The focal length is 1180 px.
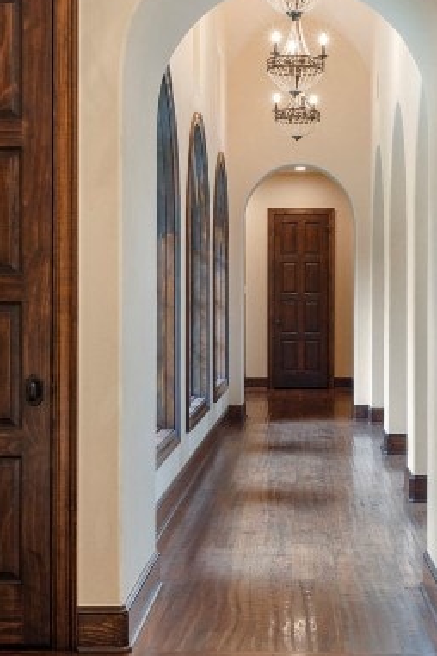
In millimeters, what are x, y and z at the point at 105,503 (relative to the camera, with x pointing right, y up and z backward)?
(-478, -749, -5084)

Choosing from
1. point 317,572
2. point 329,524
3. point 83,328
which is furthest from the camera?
point 329,524

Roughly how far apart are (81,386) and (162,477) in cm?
306

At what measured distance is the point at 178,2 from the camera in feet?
18.3

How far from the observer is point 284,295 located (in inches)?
777

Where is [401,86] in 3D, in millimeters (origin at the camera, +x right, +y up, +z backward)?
(1575, 2073, -10009)

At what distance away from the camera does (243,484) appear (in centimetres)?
979

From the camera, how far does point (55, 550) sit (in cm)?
510

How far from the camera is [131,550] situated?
5.31m

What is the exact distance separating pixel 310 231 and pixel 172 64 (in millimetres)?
11121

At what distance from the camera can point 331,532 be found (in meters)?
7.70

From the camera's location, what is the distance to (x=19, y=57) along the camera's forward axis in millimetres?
5072

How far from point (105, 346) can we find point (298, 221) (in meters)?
15.0

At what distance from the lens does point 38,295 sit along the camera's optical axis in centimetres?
509

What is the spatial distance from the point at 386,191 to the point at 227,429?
3490 millimetres

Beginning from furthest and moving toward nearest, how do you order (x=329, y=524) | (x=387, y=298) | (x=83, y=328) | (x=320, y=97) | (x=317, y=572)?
1. (x=320, y=97)
2. (x=387, y=298)
3. (x=329, y=524)
4. (x=317, y=572)
5. (x=83, y=328)

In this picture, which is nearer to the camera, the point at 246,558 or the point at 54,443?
the point at 54,443

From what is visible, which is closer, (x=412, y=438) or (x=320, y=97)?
(x=412, y=438)

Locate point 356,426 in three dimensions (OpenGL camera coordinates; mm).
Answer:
(1664, -1178, -14078)

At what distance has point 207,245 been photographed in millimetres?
12084

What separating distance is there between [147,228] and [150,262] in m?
0.21

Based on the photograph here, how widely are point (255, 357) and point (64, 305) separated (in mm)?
14942
